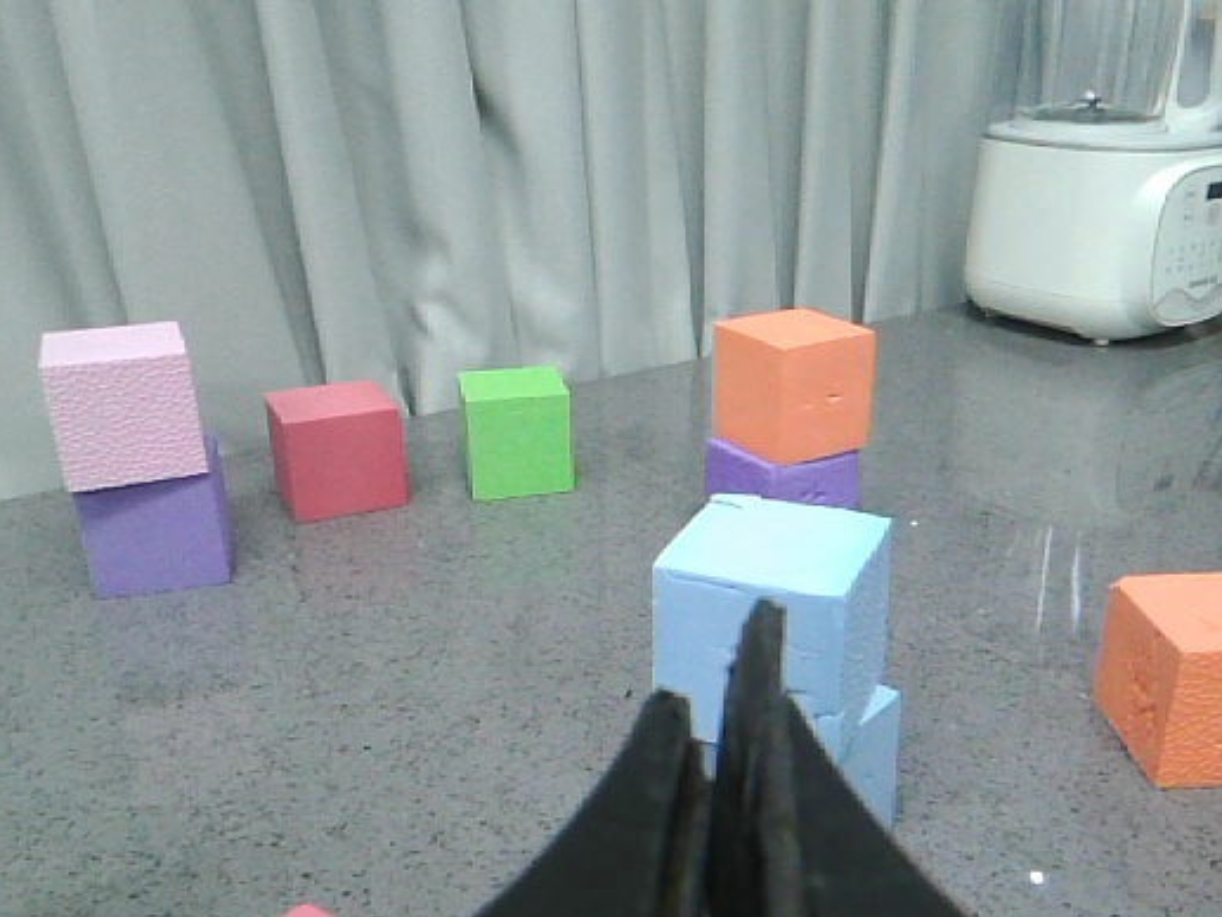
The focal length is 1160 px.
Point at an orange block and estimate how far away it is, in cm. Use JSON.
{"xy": [1211, 686], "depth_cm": 42.5}
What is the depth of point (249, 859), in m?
0.40
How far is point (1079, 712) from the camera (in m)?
0.49
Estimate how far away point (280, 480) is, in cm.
66.9
